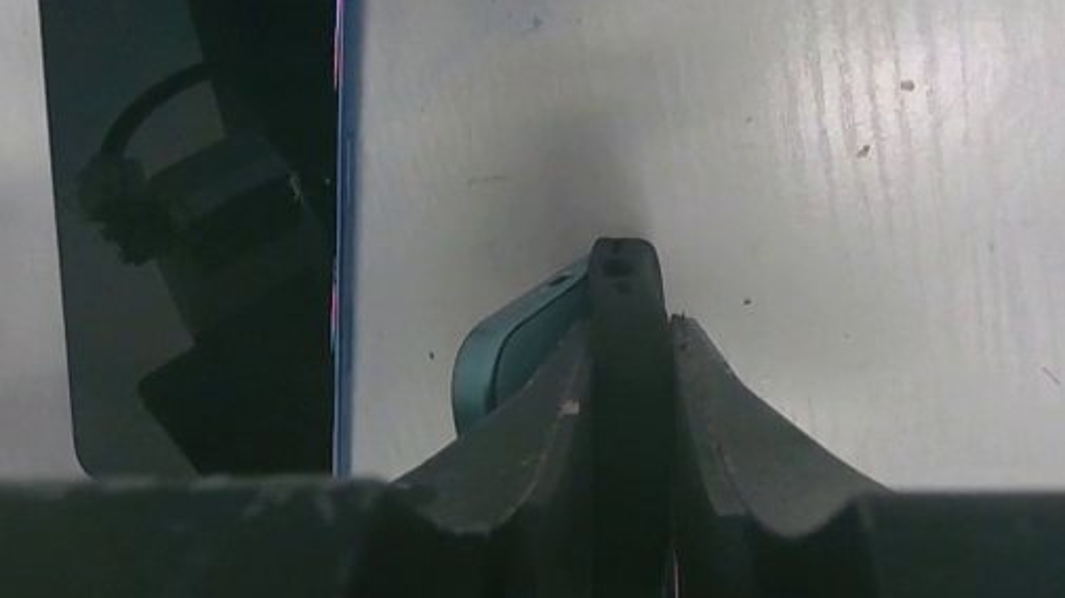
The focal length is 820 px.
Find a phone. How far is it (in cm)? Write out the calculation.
Location: (192, 13)
Edges: (53, 182), (352, 182)
Apparent span = 352 - 53 = 299 px
Physical span: about 7.0 cm
Distance from the camera = focal length * physical span / apparent span = 820 * 7.0 / 299 = 19.2 cm
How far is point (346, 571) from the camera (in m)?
0.033
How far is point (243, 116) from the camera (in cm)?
18.1
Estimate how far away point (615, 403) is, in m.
0.113
